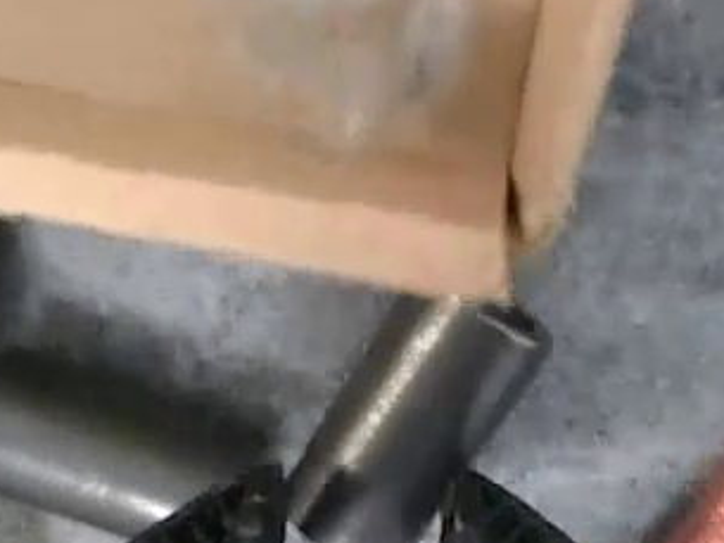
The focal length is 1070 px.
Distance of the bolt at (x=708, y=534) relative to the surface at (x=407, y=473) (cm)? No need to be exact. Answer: 4 cm
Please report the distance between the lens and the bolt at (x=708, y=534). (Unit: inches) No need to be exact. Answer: 5 in
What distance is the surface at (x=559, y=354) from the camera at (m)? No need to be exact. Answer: 0.13 m
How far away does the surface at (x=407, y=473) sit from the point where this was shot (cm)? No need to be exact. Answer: 12 cm
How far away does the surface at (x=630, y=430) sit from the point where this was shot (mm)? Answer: 131 mm
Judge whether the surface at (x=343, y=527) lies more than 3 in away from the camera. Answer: yep
